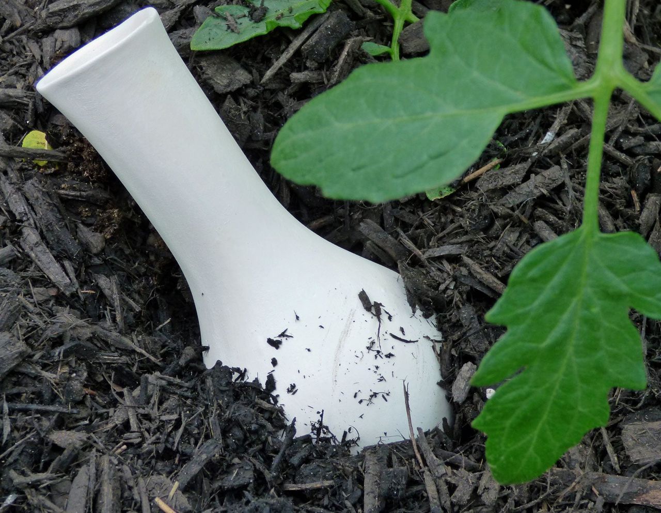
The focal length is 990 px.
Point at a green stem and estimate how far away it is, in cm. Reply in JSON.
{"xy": [595, 160], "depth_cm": 32.9}
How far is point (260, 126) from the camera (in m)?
0.479
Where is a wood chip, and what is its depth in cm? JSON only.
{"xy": [535, 187], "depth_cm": 46.7}
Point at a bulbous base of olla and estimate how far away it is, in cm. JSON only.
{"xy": [334, 346], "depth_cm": 42.4}
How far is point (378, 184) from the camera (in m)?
0.316
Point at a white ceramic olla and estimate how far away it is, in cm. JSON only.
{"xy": [248, 246], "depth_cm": 41.9}
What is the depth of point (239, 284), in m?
0.424
